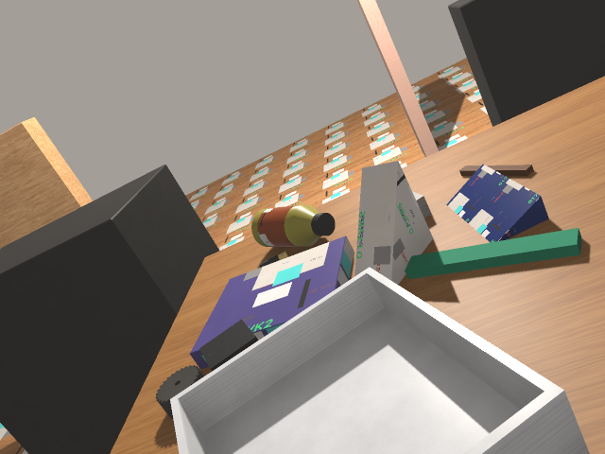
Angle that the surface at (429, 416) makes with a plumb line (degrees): 90
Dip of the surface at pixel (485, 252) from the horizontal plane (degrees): 0
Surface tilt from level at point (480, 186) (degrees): 24
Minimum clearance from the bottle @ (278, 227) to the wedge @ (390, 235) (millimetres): 101
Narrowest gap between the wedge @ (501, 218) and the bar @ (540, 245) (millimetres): 11
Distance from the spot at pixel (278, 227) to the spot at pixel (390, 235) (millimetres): 217
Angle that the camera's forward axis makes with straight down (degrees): 70
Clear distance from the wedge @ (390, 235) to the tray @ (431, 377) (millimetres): 21
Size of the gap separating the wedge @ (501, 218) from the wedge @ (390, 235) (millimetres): 39
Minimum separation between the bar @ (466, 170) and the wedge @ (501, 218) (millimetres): 15
